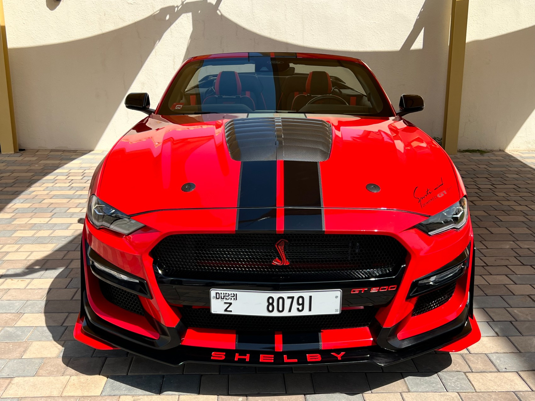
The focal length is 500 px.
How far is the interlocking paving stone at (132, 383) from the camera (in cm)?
216.4
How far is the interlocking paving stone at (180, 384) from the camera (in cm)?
216.8
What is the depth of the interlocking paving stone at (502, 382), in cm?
219.3
